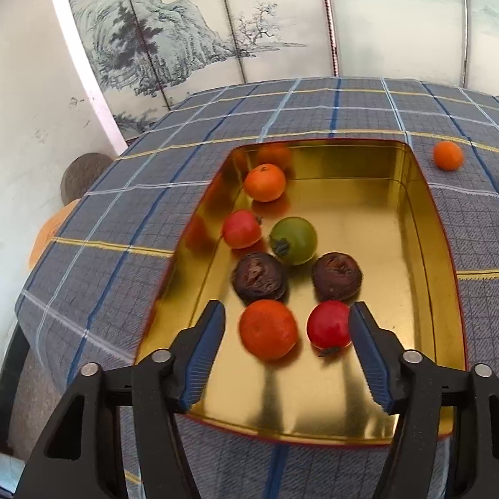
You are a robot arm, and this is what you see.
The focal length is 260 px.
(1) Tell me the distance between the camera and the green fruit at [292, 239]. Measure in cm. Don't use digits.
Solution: Eighteen centimetres.
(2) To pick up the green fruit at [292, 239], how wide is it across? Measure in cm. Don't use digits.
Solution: Three centimetres.
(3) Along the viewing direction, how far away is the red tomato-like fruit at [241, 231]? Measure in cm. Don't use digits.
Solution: Twenty centimetres.
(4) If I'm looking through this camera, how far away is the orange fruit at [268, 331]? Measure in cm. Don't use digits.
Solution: Fourteen centimetres.
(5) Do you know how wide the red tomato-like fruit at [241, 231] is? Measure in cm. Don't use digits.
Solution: Three centimetres.
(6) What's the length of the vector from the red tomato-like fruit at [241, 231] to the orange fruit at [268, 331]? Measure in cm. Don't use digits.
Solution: Nine centimetres.
